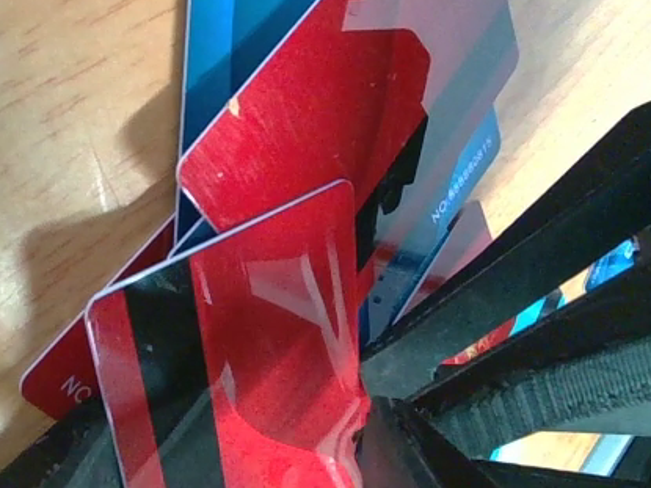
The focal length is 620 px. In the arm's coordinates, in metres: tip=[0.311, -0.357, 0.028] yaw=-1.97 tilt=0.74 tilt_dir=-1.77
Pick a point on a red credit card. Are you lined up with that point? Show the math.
Red credit card: pixel (229, 360)
Going straight down, the gripper lands at: (221, 414)
Gap right in the picture ≈ 0.001 m
Gap up in the picture ≈ 0.009 m
Picture right, in the arm's axes = (cos(yaw), sin(yaw)) = (cos(-1.97), sin(-1.97)) = (-0.389, -0.921)
Picture up, in the arm's axes = (-sin(yaw), cos(yaw)) = (0.921, -0.389)
Move = gap right × picture right + gap up × picture up = 0.001 × (-0.389, -0.921) + 0.009 × (0.921, -0.389) = (0.008, -0.004) m
Target = tip + move = (0.311, -0.357) + (0.008, -0.004) = (0.319, -0.361) m
Length of the move = √(0.008² + (-0.004)²) = 0.009 m
Lined up (within 0.02 m)? 0.009 < 0.02, so yes
